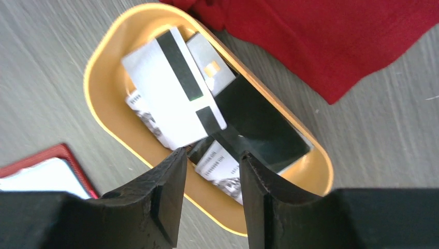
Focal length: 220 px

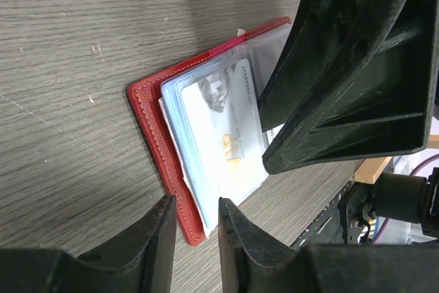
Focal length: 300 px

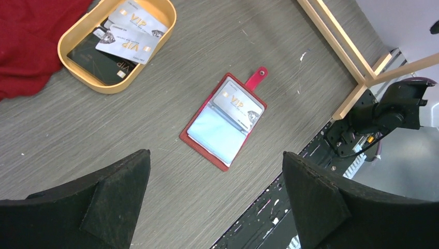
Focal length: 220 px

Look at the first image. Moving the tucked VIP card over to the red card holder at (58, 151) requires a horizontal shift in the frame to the left.
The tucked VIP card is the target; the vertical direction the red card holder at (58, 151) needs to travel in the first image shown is up.
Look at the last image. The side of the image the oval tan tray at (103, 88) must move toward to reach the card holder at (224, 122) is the right.
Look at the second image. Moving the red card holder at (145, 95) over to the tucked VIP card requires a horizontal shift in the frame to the right.
